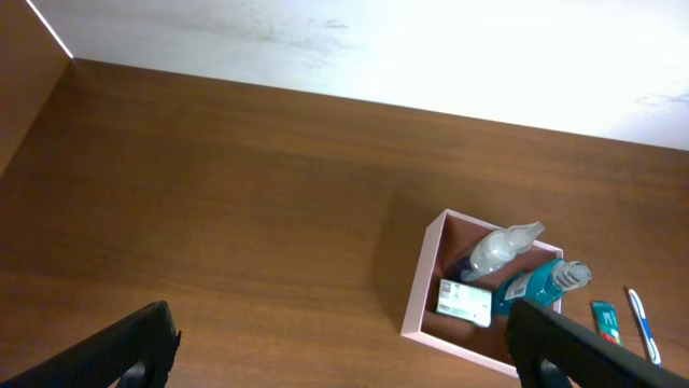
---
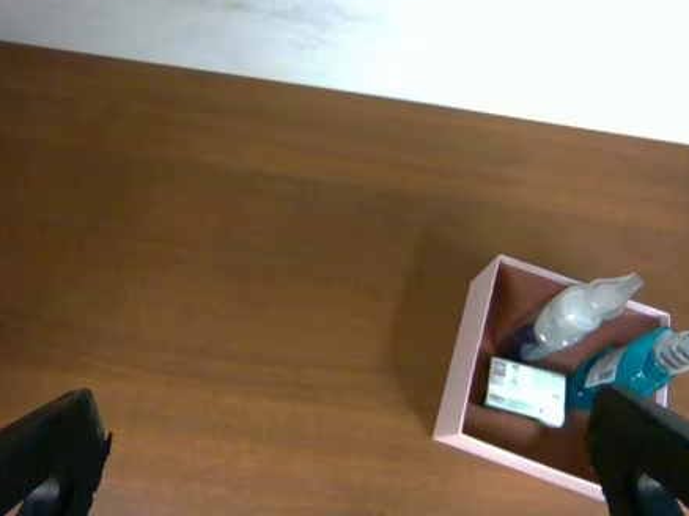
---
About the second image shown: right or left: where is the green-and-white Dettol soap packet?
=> right
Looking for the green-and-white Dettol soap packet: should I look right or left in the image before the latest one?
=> right
